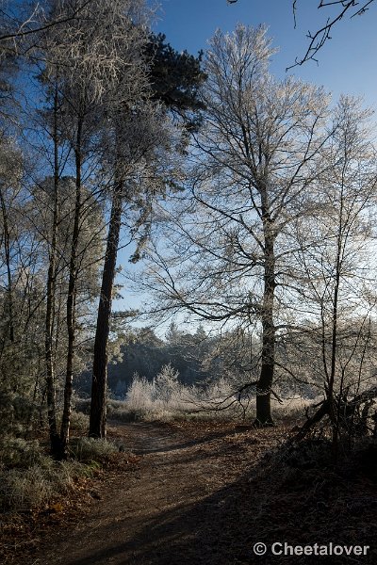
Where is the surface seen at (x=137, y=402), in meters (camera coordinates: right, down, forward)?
(-2.88, 6.74, 20.92)

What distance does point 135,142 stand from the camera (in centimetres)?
686

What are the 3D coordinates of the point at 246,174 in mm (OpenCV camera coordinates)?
(1551, -2887, 9977)

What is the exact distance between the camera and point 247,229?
9398mm

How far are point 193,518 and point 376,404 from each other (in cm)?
340

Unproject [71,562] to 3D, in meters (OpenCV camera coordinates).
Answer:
(-1.03, 2.47, 3.29)

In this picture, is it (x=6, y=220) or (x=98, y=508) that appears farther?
(x=6, y=220)

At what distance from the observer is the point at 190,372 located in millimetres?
49812

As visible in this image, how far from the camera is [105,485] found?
5.68 metres

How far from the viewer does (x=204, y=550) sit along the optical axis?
3.24 m

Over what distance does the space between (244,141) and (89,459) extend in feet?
27.8

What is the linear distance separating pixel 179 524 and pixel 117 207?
17.5 ft

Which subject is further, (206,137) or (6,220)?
(206,137)

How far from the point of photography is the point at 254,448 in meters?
7.12

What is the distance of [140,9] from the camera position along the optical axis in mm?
7094

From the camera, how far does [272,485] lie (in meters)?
4.42

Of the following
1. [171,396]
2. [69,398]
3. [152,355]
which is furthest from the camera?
[152,355]

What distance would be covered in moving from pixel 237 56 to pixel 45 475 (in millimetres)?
10317

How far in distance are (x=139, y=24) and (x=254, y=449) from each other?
8424mm

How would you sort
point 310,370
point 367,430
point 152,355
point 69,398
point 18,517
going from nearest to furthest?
point 18,517, point 367,430, point 69,398, point 310,370, point 152,355

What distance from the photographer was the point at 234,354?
32.2 feet

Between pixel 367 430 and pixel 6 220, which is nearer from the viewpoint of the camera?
pixel 367 430

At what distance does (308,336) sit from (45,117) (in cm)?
703
